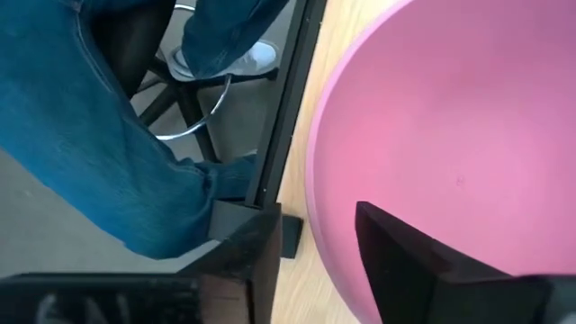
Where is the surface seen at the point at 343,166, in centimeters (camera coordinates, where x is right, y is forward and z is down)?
(2.3, 12.3, 0.2)

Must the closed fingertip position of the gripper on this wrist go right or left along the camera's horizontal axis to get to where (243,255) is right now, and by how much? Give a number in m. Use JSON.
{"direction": "left", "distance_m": 0.021}

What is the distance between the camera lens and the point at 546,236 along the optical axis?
138mm

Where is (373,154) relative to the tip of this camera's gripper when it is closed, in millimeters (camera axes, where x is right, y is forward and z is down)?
(29, 27, -22)

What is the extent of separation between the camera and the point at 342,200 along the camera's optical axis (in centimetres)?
12.2

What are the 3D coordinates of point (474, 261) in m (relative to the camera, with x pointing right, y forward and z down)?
(0.040, 0.063, 0.021)

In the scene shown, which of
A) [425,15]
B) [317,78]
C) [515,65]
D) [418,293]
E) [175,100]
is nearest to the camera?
[418,293]

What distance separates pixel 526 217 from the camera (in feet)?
0.461

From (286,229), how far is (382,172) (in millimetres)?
65

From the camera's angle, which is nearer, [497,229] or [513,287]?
[513,287]

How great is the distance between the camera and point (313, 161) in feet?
0.343

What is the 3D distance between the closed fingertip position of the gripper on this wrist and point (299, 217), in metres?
0.067

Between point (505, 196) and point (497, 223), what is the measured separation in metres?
0.014

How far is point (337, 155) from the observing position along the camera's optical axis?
119 mm

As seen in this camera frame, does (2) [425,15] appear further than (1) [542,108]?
No

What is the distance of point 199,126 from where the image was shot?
0.834 metres

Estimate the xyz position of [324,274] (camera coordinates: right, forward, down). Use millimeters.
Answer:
(21, 171, 65)

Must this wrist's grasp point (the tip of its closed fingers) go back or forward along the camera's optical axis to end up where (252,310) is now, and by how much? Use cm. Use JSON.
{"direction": "back", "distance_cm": 4.8}

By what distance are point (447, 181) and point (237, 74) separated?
70.6cm

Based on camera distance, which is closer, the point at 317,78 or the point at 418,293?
the point at 418,293

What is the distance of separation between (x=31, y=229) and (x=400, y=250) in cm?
126.3

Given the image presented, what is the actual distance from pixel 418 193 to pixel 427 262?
0.092 metres

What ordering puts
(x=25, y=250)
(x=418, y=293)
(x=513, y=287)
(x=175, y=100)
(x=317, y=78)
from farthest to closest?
1. (x=25, y=250)
2. (x=175, y=100)
3. (x=317, y=78)
4. (x=418, y=293)
5. (x=513, y=287)

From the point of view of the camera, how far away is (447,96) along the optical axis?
140 mm

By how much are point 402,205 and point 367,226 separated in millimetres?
62

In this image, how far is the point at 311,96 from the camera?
0.576 feet

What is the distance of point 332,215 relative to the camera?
0.376ft
